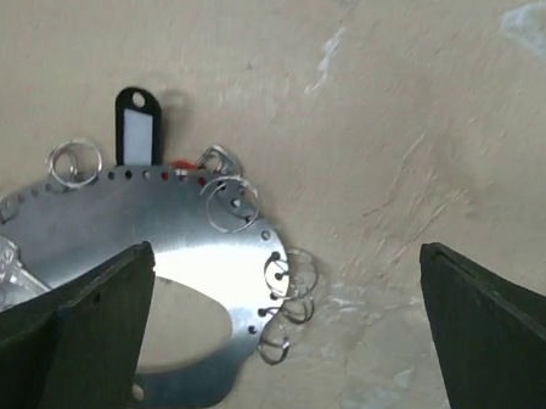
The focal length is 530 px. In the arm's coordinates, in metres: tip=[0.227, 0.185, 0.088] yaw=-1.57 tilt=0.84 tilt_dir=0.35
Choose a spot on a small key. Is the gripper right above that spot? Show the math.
Small key: pixel (3, 268)
Where the gripper would land: (352, 210)
Error right in the picture ≈ -0.190 m
Error up in the picture ≈ -0.041 m
Picture right, in the arm's axes = (cos(yaw), sin(yaw)) = (cos(-1.57), sin(-1.57)) = (0.001, -1.000)
Picture up, in the arm's axes = (-sin(yaw), cos(yaw)) = (1.000, 0.001)
Move = error right × picture right + error up × picture up = -0.190 × (0.001, -1.000) + (-0.041) × (1.000, 0.001) = (-0.041, 0.190) m
New position = tip + move = (0.227, 0.185) + (-0.041, 0.190) = (0.186, 0.375) m
Distance to move = √((-0.041)² + 0.190²) = 0.194 m
Lined up (within 0.02 m)? 0.194 ≥ 0.02, so no
